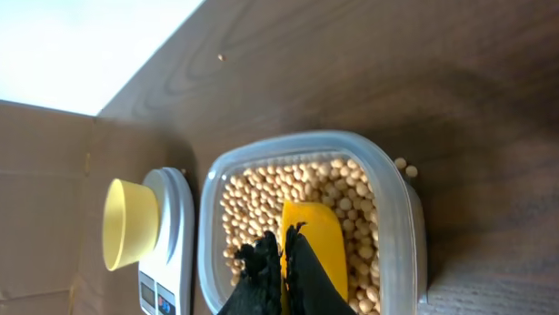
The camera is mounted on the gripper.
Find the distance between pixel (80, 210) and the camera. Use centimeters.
101.3 cm
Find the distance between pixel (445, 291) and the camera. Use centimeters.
16.6 cm
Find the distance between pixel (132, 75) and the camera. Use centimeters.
73.1 cm
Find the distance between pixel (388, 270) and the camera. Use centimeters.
12.0 cm
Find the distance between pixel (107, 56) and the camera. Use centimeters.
63.9 cm
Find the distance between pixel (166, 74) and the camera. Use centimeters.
54.3 cm
